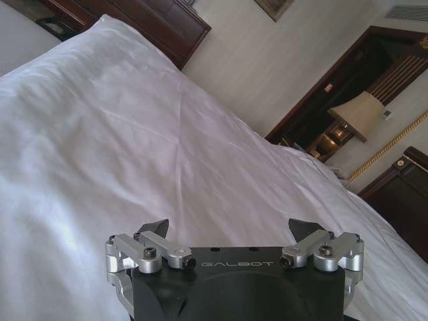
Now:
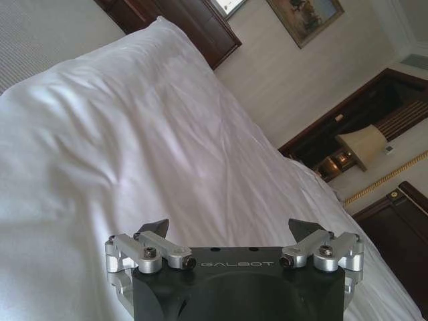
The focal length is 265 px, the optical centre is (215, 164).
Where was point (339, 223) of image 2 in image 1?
[347, 215]
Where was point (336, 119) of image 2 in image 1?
[326, 90]
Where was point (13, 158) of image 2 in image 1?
out of view
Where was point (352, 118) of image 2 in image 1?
[342, 86]
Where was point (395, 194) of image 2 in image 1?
[401, 162]
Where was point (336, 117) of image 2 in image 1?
[325, 88]
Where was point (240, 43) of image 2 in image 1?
[209, 28]
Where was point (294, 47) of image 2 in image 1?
[268, 21]
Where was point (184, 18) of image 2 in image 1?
[143, 11]
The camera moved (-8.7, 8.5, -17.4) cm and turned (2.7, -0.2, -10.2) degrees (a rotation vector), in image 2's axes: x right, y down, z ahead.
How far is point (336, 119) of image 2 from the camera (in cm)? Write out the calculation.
In image 1: (326, 90)
Lens distortion: small
Corrected for the turn = (326, 90) rotated by (-2.7, 0.2, 10.2) degrees = (336, 124)
Parallax in y = 124 - 119 = 5 px, too small to triangulate
Depth by eye ≈ 357.4 cm
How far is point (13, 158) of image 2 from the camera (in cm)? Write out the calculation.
In image 1: out of view, so can't triangulate
Depth by eye ≈ 19.6 cm
